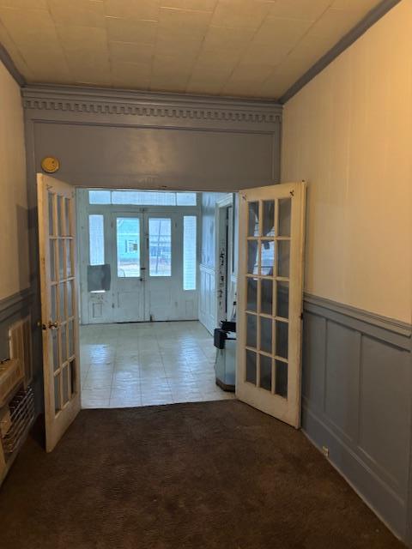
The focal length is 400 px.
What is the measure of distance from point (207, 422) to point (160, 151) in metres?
2.36

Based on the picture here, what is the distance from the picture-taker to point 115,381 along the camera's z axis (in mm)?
4324

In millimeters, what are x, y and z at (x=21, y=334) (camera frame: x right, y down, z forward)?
(-1430, 470, 3145)

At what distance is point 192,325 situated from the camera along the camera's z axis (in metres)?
7.06

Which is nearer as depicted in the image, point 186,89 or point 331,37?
point 331,37

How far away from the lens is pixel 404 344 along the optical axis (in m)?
2.03

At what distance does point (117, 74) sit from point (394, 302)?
8.37ft

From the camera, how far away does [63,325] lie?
3.18m

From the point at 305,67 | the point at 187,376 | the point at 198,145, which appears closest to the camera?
the point at 305,67

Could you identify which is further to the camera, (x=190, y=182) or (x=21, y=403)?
(x=190, y=182)

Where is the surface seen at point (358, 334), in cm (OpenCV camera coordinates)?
(93, 37, 246)

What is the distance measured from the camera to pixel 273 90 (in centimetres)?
341

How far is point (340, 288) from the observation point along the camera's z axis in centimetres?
267

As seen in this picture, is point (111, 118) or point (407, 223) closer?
point (407, 223)

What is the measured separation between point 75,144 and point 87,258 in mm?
3788

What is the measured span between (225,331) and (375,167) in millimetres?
2303

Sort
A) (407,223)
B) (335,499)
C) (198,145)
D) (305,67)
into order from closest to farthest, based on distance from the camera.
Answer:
(407,223)
(335,499)
(305,67)
(198,145)

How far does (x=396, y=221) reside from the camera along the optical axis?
2090 millimetres

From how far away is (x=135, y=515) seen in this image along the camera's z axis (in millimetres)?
2250

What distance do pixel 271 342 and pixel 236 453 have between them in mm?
940

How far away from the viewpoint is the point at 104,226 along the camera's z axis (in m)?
7.02

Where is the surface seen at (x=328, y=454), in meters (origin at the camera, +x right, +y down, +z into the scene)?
(0.85, 1.25, 2.81)

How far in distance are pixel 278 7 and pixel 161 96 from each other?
1.50 meters
